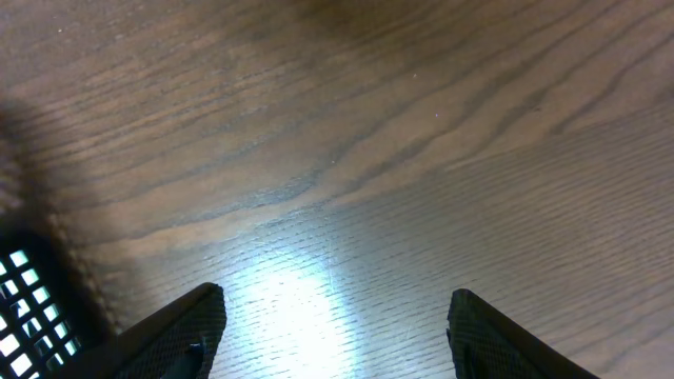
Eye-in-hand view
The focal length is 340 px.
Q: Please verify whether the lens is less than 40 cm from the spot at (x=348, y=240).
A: Yes.
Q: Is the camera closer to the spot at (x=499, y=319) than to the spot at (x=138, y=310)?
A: Yes.
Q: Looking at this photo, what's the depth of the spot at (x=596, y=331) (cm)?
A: 23.7
